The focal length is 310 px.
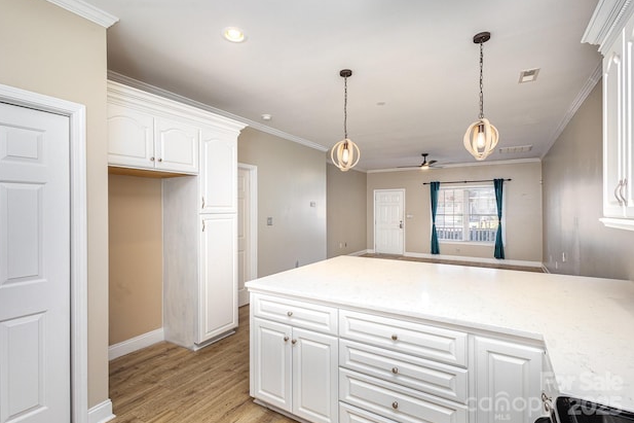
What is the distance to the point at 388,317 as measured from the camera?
1.63m

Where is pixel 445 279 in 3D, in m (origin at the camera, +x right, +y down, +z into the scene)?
(0.89, 0.47, 2.14)

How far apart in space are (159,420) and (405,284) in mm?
1878

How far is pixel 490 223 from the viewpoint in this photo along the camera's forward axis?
8098mm

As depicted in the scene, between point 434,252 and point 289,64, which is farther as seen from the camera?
point 434,252

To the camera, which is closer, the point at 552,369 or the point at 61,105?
the point at 552,369

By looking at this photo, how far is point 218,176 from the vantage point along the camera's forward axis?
3.23 metres

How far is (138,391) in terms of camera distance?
7.94 ft

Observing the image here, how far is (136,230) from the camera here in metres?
3.09

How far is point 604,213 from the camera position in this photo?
5.00ft

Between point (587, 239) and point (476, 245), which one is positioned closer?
point (587, 239)

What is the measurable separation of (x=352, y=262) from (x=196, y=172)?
1.73 m

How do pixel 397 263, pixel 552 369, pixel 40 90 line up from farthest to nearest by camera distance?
pixel 397 263 → pixel 40 90 → pixel 552 369

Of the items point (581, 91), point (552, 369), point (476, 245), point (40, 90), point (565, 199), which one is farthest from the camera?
point (476, 245)

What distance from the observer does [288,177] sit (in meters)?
5.19

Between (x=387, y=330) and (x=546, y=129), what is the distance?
4.98m

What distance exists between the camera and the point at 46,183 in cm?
180

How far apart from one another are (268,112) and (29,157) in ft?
8.75

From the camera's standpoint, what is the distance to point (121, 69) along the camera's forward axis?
280 centimetres

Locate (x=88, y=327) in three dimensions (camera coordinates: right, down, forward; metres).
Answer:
(-1.44, 0.73, 1.96)

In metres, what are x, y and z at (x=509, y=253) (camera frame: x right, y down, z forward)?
(4.86, 1.07, 7.83)

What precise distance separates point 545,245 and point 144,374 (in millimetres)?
7887

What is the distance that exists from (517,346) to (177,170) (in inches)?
109
